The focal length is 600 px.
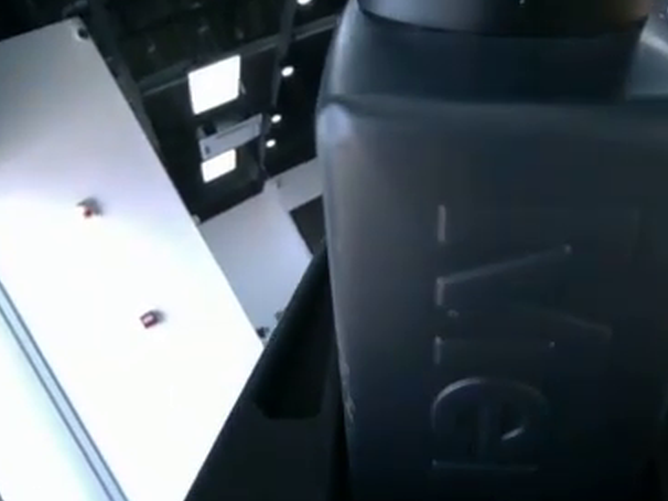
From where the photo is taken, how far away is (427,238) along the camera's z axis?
0.182 feet

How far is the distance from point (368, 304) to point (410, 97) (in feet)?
0.069

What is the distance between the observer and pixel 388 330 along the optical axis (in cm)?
6.2

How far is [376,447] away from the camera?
72 millimetres

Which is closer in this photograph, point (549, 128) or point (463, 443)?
point (549, 128)

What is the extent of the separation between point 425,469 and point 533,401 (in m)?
0.017

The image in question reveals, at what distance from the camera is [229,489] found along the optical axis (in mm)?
73

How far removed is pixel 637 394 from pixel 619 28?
0.127 ft

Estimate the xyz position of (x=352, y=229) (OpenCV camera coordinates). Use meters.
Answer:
(0.002, -0.002, 0.057)

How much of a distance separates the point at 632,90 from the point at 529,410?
3.6cm

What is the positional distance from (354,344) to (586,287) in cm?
2.5

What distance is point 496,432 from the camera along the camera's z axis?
0.221 ft

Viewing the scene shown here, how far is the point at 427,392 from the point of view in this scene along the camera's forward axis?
0.066 meters

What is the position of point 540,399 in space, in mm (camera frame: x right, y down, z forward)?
(23, 17, 64)

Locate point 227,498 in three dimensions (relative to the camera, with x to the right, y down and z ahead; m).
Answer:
(-0.012, 0.029, 0.072)

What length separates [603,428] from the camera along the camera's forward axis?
0.065 meters

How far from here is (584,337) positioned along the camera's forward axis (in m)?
0.059

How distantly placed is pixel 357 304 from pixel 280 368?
0.031 meters

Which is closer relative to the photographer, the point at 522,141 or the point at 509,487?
the point at 522,141

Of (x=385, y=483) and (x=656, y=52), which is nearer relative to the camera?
(x=656, y=52)

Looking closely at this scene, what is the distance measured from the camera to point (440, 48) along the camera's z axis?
5.7cm
